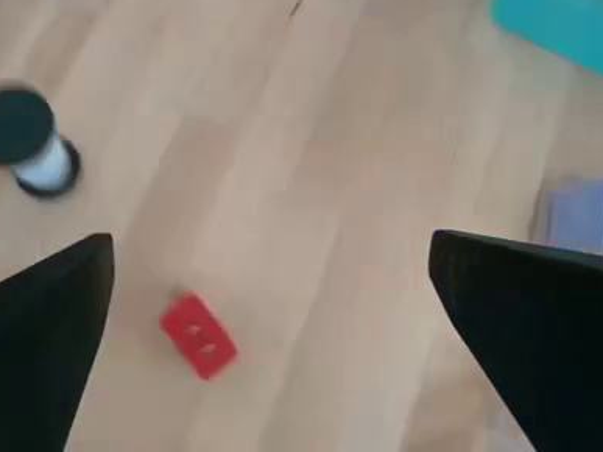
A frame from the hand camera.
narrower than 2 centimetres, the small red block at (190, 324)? no
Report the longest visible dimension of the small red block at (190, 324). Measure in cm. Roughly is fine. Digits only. 5
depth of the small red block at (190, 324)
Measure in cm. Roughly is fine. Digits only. 34
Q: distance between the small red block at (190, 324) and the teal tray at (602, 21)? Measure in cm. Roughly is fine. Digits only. 45
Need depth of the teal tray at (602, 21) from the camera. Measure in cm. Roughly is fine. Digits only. 45
